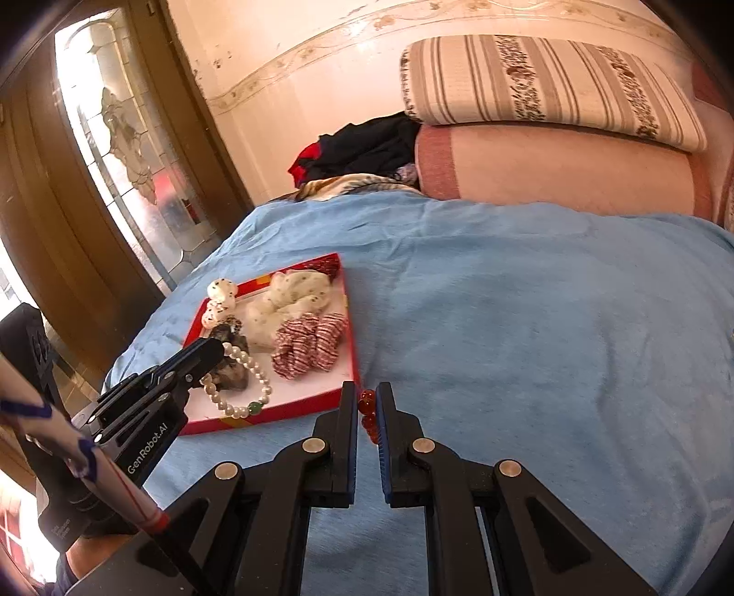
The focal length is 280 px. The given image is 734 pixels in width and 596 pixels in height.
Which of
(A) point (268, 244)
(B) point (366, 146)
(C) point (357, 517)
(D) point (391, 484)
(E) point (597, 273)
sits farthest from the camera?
(B) point (366, 146)

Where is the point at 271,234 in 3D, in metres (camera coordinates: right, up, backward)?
(-0.229, 0.206, -0.666)

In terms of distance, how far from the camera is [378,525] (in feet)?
0.570

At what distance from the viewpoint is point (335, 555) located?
0.523 feet

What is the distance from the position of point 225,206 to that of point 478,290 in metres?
1.162

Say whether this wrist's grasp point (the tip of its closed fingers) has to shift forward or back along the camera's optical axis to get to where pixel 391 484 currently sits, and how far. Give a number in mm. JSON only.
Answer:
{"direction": "back", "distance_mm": 63}

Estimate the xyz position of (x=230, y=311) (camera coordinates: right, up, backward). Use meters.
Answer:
(-0.208, 0.009, -0.411)

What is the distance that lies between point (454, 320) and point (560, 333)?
126 millimetres

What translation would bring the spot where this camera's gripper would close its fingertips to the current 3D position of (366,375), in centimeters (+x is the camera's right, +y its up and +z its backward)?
(0.3, -2.6, -16.6)

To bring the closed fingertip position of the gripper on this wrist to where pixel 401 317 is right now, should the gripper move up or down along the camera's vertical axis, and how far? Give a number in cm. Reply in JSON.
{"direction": "up", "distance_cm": 3.5}

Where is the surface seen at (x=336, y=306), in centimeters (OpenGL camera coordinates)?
(-3.6, 1.4, -38.3)

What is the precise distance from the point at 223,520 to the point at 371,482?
0.189 m

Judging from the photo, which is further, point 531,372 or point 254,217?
point 254,217

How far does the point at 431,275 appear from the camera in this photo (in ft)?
1.244

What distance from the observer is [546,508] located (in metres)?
0.047

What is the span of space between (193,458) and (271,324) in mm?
199

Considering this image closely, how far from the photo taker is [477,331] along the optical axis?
291 millimetres

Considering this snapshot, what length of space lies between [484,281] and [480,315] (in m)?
0.057

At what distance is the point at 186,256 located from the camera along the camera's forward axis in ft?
3.180

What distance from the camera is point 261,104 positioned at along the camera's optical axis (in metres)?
0.867

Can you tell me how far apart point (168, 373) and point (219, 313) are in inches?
10.88

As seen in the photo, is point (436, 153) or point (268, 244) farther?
point (268, 244)

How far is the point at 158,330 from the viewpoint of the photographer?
509 millimetres

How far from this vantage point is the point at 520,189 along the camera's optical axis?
0.486 meters

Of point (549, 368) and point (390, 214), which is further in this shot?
point (390, 214)

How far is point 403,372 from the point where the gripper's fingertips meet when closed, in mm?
161

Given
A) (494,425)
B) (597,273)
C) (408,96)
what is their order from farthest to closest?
1. (408,96)
2. (597,273)
3. (494,425)
